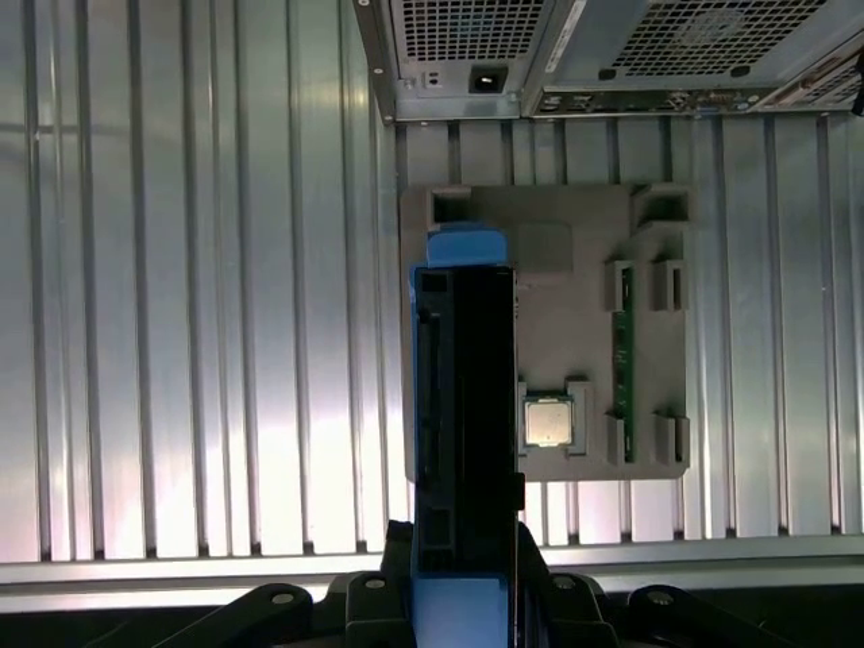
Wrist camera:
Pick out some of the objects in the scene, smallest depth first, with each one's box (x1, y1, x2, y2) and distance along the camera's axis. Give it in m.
1. metal computer case: [355, 0, 864, 122], 0.327 m
2. green RAM module: [613, 267, 634, 463], 0.375 m

